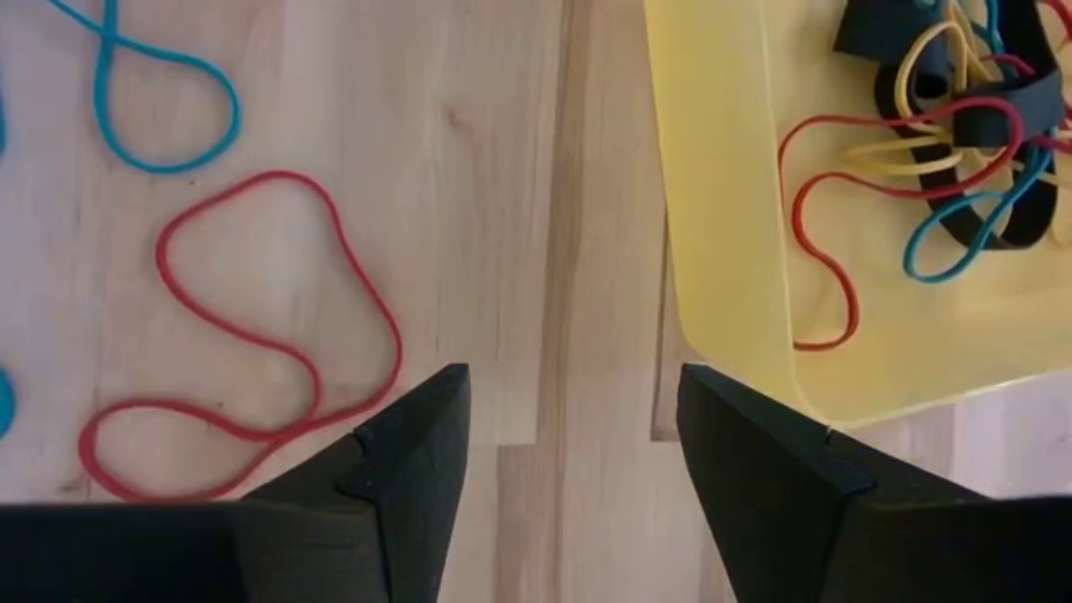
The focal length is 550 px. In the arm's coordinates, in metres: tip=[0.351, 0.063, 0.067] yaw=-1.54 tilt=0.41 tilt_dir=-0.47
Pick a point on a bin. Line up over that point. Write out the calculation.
Bin: pixel (719, 287)
Spot straight below the gripper: (518, 356)
Offset right in the image ≈ 0.058 m
Offset up in the image ≈ 0.023 m
Image right, in the arm's axes = (cos(yaw), sin(yaw)) = (cos(-1.54), sin(-1.54)) = (0.031, -1.000)
Image up, in the arm's axes = (-sin(yaw), cos(yaw)) = (1.000, 0.031)
Move = offset right × image right + offset up × image up = 0.058 × (0.031, -1.000) + 0.023 × (1.000, 0.031) = (0.025, -0.057) m
Goal = tip + move = (0.351, 0.063) + (0.025, -0.057) = (0.376, 0.006) m
Length of the move = √(0.025² + (-0.057)²) = 0.062 m
Lined up already (within 0.02 m)? 0.062 ≥ 0.02, so no
